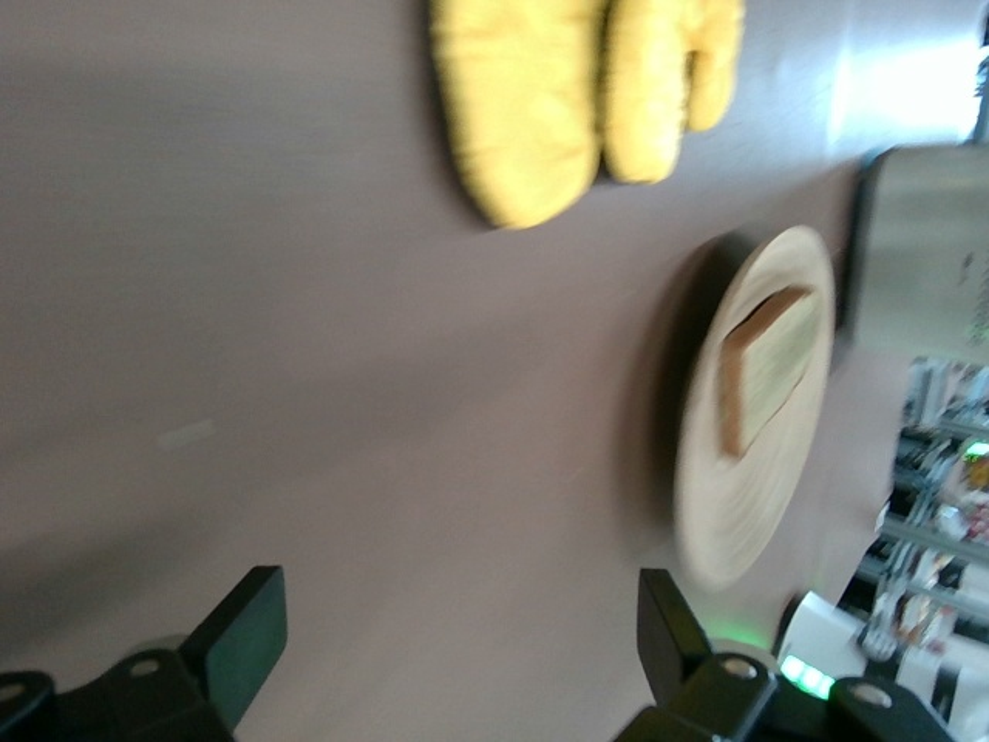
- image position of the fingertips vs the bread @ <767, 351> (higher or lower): Lower.
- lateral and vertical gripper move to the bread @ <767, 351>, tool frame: Right by 21.3 cm / up by 5.6 cm.
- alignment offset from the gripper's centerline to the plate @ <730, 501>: Right by 21.0 cm / down by 7.6 cm.
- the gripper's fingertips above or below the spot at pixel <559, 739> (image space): Above.
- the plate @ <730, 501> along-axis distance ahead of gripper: 34.8 cm.
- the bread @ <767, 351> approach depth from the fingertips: 29.4 cm.
